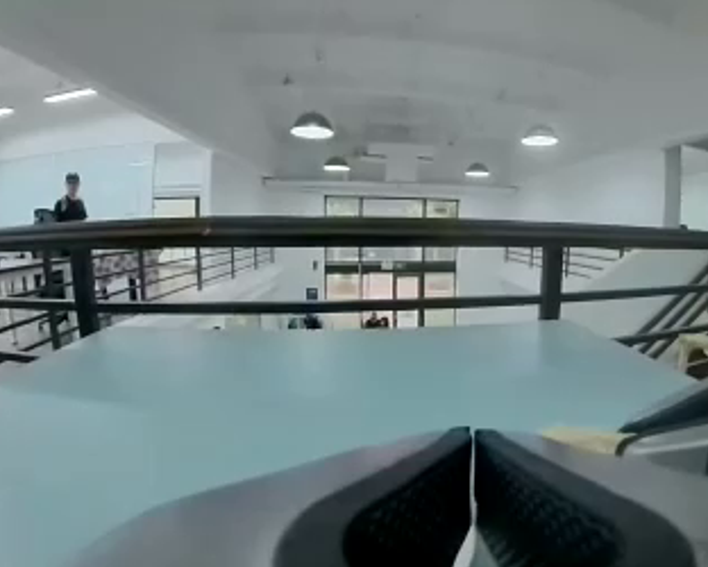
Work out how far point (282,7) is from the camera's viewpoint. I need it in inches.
Its depth is about 130.1 inches.
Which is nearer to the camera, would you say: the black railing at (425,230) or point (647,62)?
The closer one is the black railing at (425,230).
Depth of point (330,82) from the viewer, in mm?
About 4753 millimeters.
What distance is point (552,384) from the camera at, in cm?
Roughly 47.3 centimeters.
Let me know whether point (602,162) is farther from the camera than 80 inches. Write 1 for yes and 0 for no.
1
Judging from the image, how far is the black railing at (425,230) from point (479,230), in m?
The distance is about 0.147 meters.
